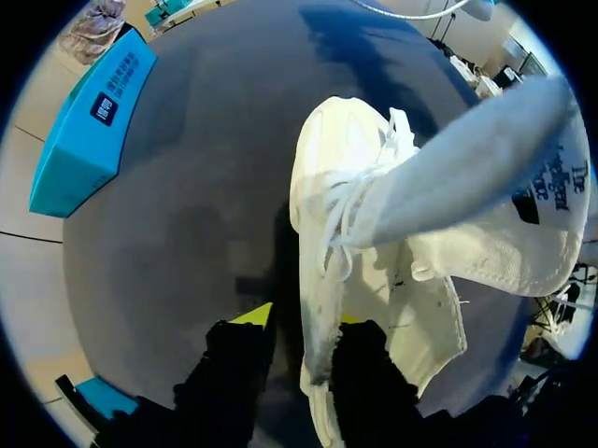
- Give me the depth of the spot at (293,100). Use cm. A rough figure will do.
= 20
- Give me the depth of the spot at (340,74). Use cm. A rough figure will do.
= 20
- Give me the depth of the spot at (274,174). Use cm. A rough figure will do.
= 19
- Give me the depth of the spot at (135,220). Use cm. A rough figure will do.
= 19
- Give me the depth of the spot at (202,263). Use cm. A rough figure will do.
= 18
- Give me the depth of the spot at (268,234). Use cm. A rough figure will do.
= 18
